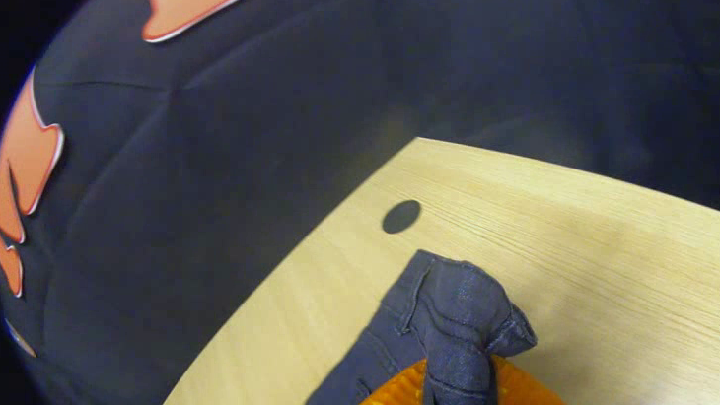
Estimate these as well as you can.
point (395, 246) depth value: 13.1 inches
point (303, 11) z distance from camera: 13.8 inches
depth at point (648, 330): 4.8 inches
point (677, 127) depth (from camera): 17.7 inches
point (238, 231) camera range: 17.1 inches
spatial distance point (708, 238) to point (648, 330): 4.4 inches
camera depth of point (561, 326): 6.6 inches
